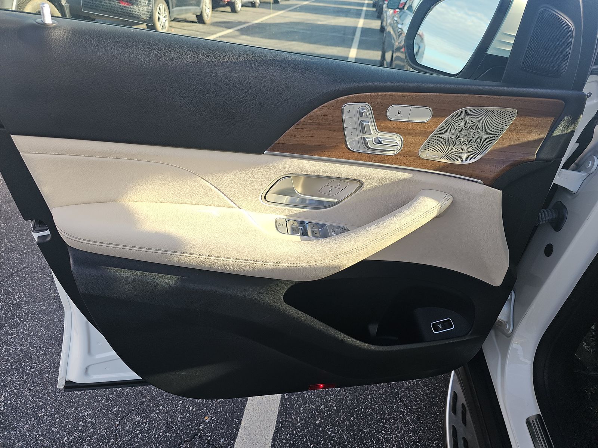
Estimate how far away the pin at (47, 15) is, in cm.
50.9
